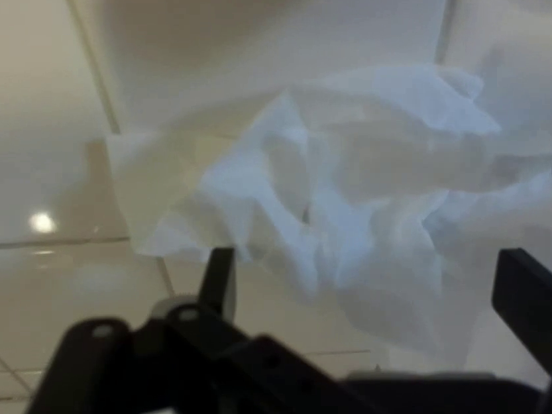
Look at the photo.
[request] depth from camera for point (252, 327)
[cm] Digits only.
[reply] 26.3
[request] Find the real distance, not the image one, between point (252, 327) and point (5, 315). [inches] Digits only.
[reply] 5.0
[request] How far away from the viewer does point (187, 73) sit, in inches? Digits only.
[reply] 6.2
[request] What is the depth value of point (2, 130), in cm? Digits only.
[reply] 17.0
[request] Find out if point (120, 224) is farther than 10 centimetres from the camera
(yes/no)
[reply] Yes
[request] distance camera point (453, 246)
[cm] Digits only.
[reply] 21.4
